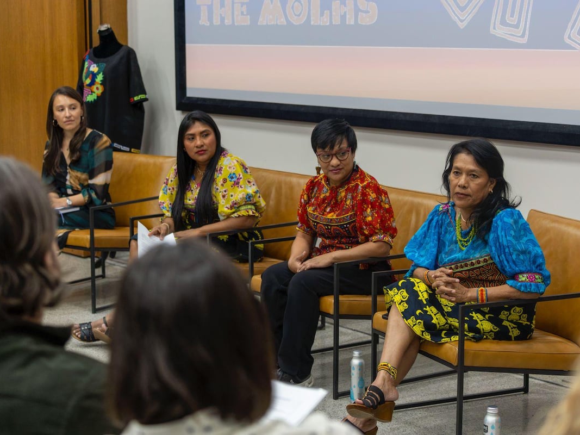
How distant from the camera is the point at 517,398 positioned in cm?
370

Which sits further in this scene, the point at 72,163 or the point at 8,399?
the point at 72,163

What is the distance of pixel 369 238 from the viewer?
3734mm

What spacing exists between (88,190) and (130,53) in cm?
137

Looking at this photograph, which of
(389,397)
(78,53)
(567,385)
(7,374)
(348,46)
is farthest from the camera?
(78,53)

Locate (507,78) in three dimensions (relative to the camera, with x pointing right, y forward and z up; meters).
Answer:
(1.09, 4.01, 0.70)

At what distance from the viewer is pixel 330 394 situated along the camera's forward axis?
12.4 feet

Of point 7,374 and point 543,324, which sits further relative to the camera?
point 543,324

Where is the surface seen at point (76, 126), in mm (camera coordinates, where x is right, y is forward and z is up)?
(-1373, 5103, 582)

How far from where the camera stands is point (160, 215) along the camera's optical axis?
4795mm

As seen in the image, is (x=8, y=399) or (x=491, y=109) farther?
(x=491, y=109)

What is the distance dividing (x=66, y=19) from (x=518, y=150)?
12.4 ft

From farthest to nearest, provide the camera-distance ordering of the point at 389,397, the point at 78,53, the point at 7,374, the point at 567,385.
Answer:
1. the point at 78,53
2. the point at 567,385
3. the point at 389,397
4. the point at 7,374

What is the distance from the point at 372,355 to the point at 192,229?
142 cm

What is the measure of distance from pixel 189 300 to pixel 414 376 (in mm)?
3115

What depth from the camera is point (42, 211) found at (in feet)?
4.17

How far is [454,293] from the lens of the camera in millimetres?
3146

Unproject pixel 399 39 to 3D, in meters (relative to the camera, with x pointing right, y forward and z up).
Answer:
(0.62, 4.49, 1.00)

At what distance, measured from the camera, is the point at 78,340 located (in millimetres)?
4508

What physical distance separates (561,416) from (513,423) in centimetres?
254

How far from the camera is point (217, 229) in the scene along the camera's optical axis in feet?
14.2

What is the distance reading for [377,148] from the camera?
4679 mm

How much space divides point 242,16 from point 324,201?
2088 millimetres
